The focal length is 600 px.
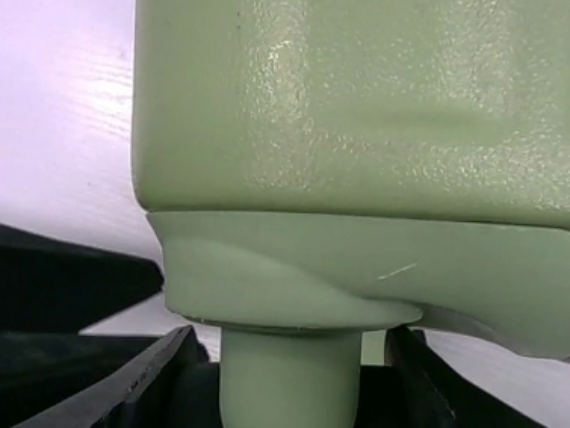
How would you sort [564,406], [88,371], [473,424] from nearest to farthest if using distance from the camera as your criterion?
[473,424]
[88,371]
[564,406]

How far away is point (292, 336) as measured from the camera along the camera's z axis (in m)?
0.094

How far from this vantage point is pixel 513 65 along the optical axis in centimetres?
8.4

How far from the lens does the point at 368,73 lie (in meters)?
0.085

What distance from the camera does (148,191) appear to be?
0.297 feet

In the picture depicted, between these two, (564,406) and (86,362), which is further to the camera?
(564,406)

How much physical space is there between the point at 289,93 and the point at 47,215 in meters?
0.290

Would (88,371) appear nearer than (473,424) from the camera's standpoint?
No

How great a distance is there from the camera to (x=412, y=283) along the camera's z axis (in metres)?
0.086

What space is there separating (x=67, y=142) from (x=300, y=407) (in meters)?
0.285

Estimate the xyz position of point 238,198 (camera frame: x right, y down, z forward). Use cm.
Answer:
(-0.6, -0.2, 8.4)

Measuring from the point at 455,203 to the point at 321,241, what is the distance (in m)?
0.019

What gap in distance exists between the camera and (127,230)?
0.336 metres

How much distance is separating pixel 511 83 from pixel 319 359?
0.051 metres

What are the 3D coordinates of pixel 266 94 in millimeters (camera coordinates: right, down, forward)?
(-2, -16, 84)

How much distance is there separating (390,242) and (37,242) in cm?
14.7

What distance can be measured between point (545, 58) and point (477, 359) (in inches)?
10.22

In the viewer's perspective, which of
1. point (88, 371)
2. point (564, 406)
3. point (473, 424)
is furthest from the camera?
point (564, 406)

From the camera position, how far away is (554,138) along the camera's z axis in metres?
0.083

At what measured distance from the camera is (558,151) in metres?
0.083

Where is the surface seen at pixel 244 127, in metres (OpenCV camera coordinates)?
(-0.006, -0.012, 0.084)

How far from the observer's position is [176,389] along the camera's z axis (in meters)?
0.102
